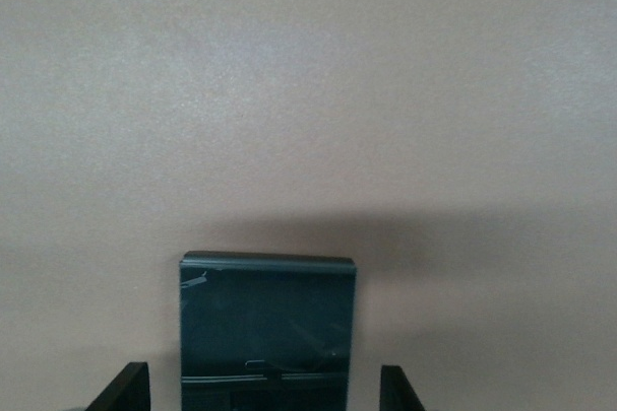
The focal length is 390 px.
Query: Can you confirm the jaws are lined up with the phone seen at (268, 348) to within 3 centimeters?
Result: yes
